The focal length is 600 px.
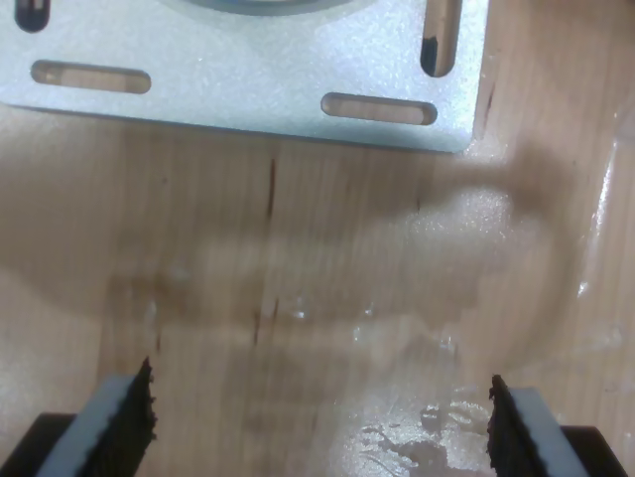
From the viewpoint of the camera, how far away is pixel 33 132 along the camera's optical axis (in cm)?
16.9

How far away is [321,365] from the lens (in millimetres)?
180

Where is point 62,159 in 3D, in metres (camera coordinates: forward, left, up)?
(0.171, 0.074, 0.021)

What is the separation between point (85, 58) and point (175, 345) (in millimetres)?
84

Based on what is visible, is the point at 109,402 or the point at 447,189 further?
the point at 447,189

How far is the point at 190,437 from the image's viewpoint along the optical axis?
0.181 m

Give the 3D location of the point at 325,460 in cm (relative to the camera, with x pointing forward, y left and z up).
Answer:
(18.3, 0.0, -6.8)

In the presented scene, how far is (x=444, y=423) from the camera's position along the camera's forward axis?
18.3 centimetres

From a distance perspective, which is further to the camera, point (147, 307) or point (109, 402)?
point (147, 307)

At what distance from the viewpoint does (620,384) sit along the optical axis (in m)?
0.182

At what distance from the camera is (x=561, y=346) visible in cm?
18.1

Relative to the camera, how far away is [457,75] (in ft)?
0.547

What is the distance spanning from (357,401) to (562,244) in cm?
7.6

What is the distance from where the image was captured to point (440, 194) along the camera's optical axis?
0.575 feet

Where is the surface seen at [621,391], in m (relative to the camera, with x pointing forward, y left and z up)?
(0.182, -0.089, -0.046)

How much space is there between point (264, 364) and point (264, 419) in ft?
0.056

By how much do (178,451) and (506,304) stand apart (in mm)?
107

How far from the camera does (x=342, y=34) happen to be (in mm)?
164

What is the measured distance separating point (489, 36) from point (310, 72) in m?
0.052

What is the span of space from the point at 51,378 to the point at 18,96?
0.264 ft
